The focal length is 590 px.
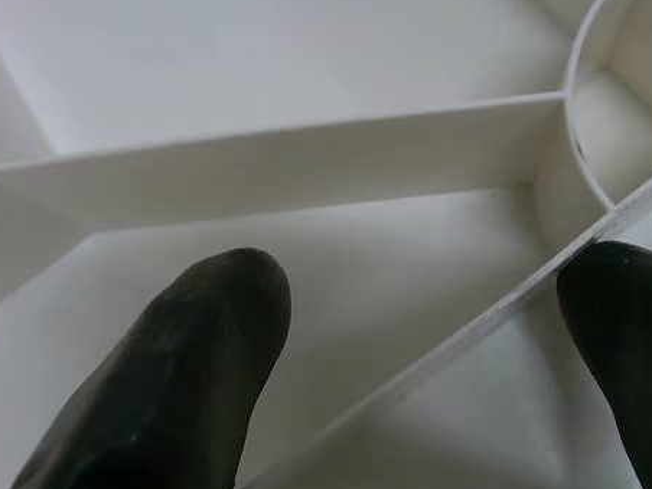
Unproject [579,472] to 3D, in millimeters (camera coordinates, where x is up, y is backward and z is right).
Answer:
(-39, -98, 44)

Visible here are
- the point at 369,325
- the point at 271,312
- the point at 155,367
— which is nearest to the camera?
the point at 155,367

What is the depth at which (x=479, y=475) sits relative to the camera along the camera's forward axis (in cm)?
10.1

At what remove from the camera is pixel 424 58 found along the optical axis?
0.132 m

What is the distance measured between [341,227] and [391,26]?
51mm

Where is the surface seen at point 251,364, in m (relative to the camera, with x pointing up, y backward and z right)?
(-0.017, -0.087, -0.010)

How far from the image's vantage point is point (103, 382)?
63 millimetres

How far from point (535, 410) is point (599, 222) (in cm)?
3.5

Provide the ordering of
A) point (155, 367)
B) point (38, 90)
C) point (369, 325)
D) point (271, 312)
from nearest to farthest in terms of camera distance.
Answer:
point (155, 367), point (271, 312), point (369, 325), point (38, 90)

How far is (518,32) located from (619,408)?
8.6 cm

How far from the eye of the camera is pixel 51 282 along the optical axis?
0.143m

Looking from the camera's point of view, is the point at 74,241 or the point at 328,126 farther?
the point at 74,241

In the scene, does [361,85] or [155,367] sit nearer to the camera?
[155,367]

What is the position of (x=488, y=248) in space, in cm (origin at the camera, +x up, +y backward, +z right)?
(-0.1, -11.5, 3.3)

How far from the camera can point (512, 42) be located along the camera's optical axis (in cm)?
12.8

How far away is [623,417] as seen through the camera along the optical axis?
0.080 metres

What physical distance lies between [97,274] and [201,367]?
0.078 metres

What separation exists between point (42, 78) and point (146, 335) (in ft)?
0.373

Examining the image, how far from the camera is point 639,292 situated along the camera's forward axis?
2.91 inches

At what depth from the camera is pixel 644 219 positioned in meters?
0.106

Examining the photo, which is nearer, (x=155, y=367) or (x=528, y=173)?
(x=155, y=367)

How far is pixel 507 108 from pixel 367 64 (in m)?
0.049

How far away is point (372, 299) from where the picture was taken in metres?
0.121
